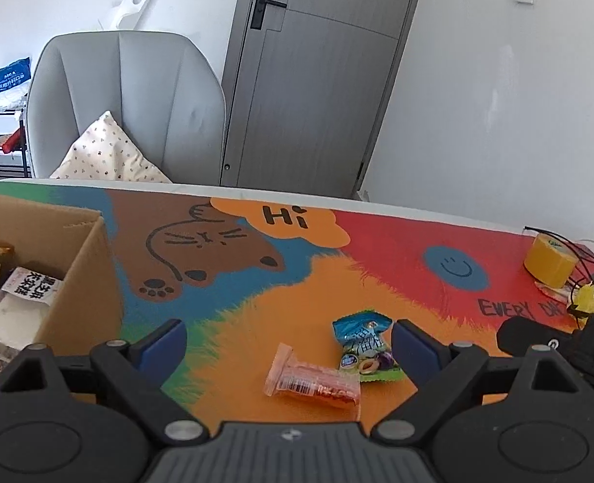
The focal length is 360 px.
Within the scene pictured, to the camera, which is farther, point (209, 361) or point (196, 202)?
point (196, 202)

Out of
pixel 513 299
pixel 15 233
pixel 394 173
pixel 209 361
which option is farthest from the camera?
pixel 394 173

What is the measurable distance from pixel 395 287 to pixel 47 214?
1.004 feet

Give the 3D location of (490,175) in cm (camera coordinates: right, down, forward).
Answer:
(63.2, -21.5, 105.2)

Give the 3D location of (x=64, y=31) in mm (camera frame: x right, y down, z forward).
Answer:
(-1118, -1016, 1265)

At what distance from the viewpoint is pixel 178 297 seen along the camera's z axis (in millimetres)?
274

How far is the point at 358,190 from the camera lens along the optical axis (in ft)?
6.822

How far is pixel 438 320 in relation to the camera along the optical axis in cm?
32.2

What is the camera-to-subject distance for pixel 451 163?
1.258 metres

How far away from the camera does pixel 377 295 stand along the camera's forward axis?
0.335m

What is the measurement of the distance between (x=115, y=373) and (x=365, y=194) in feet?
6.492

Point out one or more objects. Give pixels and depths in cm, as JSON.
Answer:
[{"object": "cardboard box", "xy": [90, 262], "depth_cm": 15.8}]

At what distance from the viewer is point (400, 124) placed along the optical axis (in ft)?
5.420

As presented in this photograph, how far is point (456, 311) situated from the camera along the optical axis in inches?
13.37

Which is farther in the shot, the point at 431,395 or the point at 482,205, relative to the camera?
the point at 482,205

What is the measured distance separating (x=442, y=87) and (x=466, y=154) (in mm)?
346

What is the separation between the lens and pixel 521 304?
0.374m

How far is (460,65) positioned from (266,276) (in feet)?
4.260
